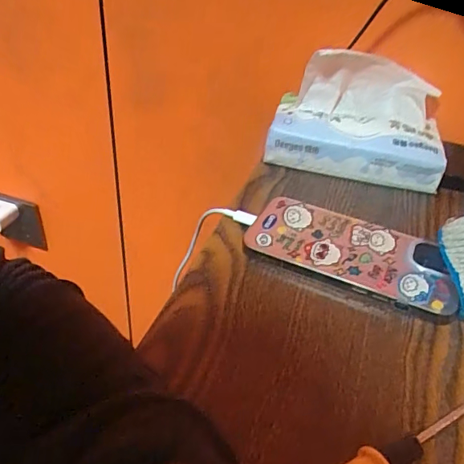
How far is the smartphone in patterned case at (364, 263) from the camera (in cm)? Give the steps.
Endpoints: (244, 232), (458, 308)
Physical size ≈ 15.7 cm
Size in pixels = √((458 − 244)² + (308 − 232)²) = 227 px
Focal length ≈ 480 px
Distance = focal length × physical size ÷ size in pixels = 480 × 15.7 ÷ 227 = 33.2 cm
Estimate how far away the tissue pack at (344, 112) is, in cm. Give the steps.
Endpoints: (268, 128), (446, 163)
Physical size ≈ 15.5 cm
Size in pixels = √((446 − 268)² + (163 − 128)²) = 181 px
Distance = focal length × physical size ÷ size in pixels = 480 × 15.5 ÷ 181 = 41.1 cm
